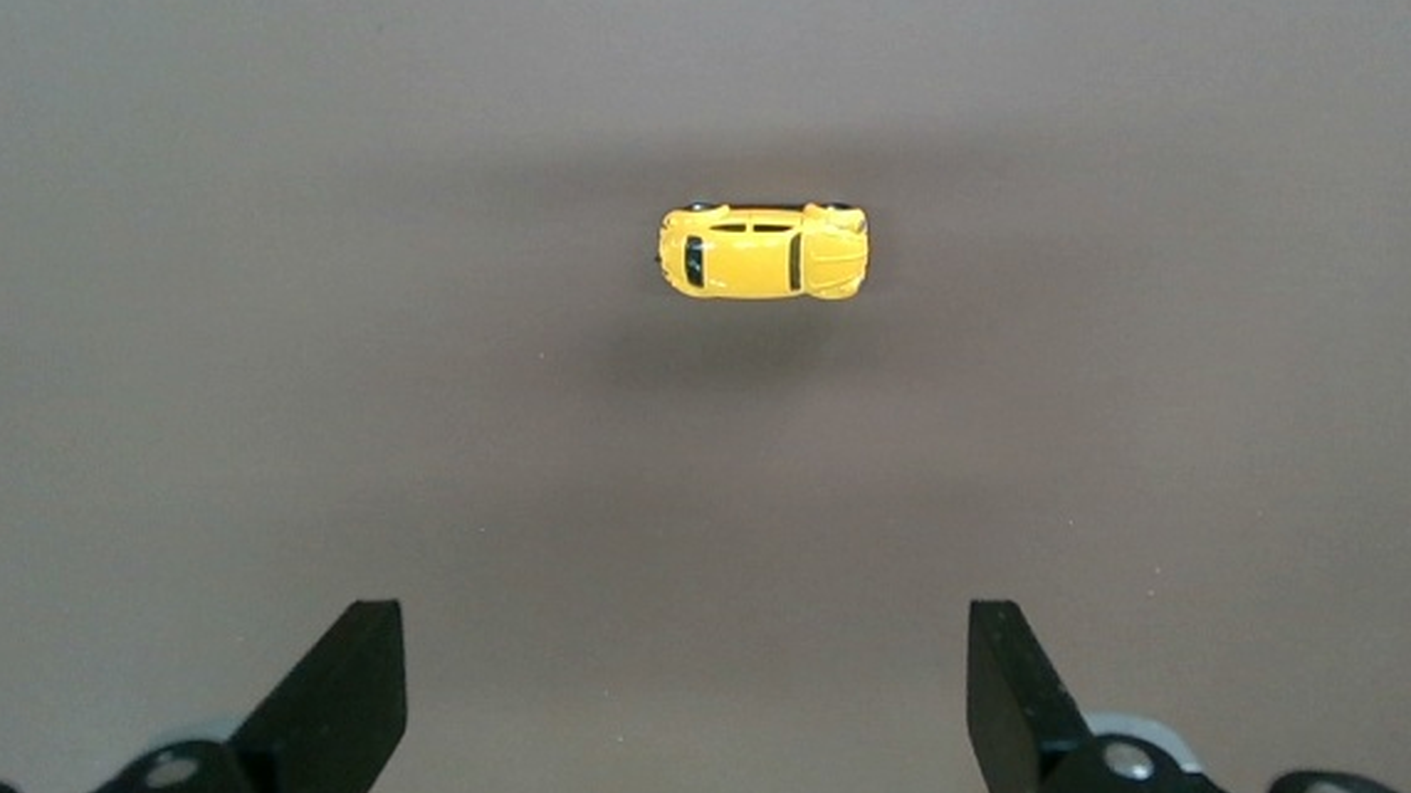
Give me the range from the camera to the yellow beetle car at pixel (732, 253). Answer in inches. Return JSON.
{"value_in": 18.3}
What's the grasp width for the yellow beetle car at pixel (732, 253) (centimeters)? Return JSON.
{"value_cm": 4.8}
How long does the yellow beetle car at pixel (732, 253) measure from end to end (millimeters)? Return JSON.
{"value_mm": 105}
